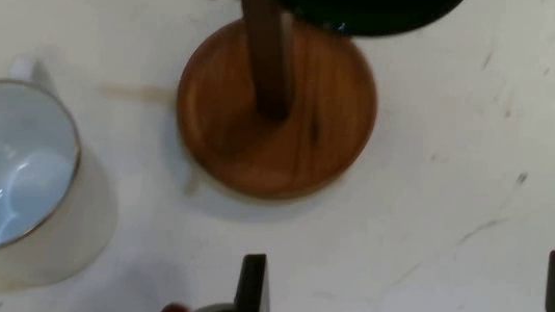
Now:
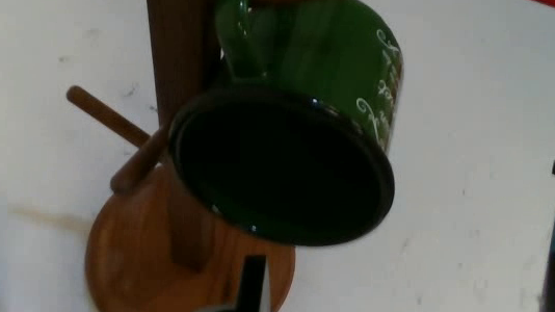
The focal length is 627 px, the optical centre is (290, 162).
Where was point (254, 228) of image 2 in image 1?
[342, 25]
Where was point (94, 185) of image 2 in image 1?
[169, 56]
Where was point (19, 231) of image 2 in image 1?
[110, 108]
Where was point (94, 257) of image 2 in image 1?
[184, 120]
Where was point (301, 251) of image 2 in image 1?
[381, 87]
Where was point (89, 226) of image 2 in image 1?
[173, 94]
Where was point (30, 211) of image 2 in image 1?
[116, 88]
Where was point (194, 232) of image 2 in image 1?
[275, 75]
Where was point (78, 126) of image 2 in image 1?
[142, 2]
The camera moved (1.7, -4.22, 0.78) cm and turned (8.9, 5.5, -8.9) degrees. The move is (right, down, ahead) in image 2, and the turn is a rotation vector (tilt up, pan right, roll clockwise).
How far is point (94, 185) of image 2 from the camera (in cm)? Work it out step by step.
Same point in image 1: (169, 56)
Lens distortion: small
Without the rotation = (169, 56) rotated by (-8.9, -5.5, 8.9) degrees = (118, 131)
Parallax in y = 131 - 185 = -54 px
Pixels from centre = 131 - 162 = -31 px
Depth = (focal length · move down - pixels from centre · move ahead) / parallax = (627 · (-4.22) - (-31) · 0.78) / (-54) = (-2645.94 - (-24.18)) / (-54) = -2621.76 / (-54) = 48.6 cm
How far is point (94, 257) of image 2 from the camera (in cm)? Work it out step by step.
Same point in image 1: (184, 120)
Lens distortion: small
Without the rotation = (184, 120) rotated by (-8.9, -5.5, 8.9) degrees = (121, 196)
Parallax in y = 196 - 257 = -61 px
Pixels from centre = 196 - 162 = 34 px
Depth = (focal length · move down - pixels from centre · move ahead) / parallax = (627 · (-4.22) - 34 · 0.78) / (-61) = (-2645.94 - 26.52) / (-61) = -2672.46 / (-61) = 43.8 cm
